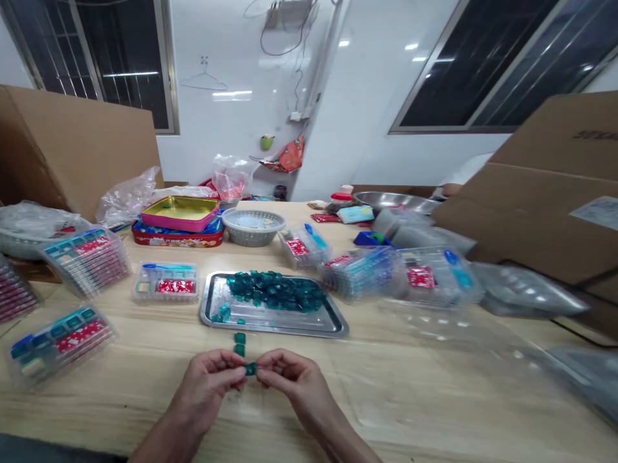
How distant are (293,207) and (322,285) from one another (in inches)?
29.65

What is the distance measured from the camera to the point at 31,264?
28.3 cm

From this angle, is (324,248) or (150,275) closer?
(150,275)

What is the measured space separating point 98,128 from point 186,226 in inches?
39.18

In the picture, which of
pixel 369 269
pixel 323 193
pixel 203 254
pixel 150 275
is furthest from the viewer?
pixel 323 193

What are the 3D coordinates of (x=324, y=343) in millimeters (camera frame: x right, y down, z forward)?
(28, 299, 468)

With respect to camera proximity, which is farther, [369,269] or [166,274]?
[369,269]

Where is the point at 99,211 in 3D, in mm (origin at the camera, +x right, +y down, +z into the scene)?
(-710, -101, 493)

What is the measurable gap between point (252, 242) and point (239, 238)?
5.3 cm

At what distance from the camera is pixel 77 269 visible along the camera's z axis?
0.883 ft

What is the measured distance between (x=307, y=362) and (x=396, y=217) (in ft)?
2.719

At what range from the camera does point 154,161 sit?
2.858 feet

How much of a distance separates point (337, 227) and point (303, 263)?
0.462m

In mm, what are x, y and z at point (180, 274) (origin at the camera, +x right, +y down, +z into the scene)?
(-278, 138, 408)

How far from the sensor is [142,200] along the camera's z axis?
2.005 ft

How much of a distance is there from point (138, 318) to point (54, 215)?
0.409 metres

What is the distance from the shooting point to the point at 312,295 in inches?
21.94

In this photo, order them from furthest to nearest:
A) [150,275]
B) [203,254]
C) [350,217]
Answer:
[350,217] > [203,254] > [150,275]

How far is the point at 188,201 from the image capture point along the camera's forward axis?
75.1cm

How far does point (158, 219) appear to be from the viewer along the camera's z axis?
1.831 feet

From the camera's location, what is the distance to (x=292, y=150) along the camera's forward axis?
1792 millimetres

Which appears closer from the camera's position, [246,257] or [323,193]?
[246,257]

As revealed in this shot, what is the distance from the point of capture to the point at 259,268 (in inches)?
25.69
